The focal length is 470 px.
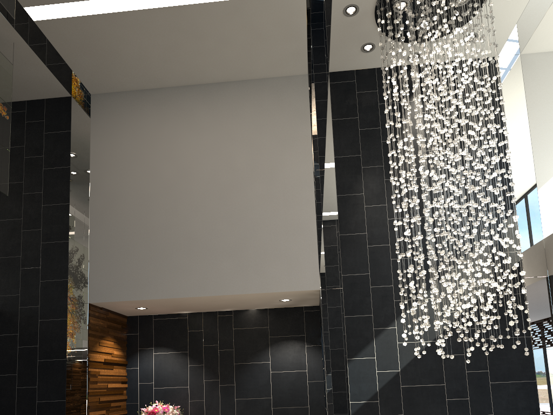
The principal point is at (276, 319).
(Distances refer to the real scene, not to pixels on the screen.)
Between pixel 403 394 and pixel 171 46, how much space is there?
212 inches

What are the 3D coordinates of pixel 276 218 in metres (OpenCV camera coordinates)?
(0.00, -1.39, 6.41)

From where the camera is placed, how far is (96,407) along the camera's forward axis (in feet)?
21.3

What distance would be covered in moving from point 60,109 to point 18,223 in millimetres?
1815

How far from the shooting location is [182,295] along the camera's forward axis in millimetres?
6364

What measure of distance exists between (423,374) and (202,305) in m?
3.30

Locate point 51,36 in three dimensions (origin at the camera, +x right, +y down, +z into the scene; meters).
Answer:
(-2.78, -3.49, 5.75)

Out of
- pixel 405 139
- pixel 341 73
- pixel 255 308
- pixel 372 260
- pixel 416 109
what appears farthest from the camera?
pixel 255 308

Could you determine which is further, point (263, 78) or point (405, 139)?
point (263, 78)

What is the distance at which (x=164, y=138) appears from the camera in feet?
22.0

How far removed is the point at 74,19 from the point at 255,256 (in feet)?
11.5

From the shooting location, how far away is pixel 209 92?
22.1 ft

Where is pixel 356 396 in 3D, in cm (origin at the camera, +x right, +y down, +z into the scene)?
(103, 100, 599)

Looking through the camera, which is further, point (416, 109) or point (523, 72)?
point (523, 72)

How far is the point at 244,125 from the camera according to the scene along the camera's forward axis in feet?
21.7

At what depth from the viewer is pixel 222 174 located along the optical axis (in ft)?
21.5

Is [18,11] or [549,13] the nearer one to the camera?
[18,11]

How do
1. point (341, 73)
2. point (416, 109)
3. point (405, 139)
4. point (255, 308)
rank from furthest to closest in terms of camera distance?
1. point (255, 308)
2. point (341, 73)
3. point (416, 109)
4. point (405, 139)

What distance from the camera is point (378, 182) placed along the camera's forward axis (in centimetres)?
635

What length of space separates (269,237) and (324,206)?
2.83 ft

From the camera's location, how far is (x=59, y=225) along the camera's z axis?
6.65 m

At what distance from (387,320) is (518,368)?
68.1 inches

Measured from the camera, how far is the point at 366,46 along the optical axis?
622 cm
